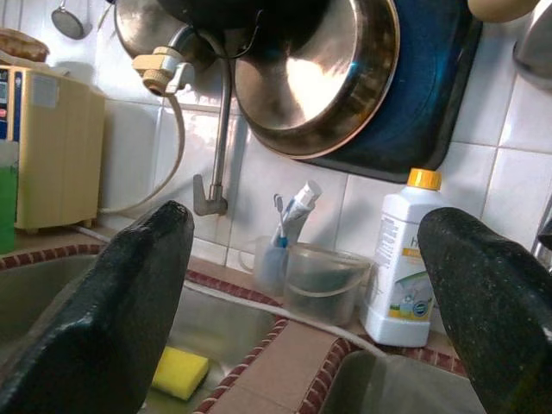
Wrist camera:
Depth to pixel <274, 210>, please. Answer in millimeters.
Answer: 573
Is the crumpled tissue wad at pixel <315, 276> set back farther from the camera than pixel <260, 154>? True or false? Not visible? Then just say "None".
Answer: None
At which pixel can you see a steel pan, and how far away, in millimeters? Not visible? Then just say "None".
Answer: <319, 70>, 440 millimetres
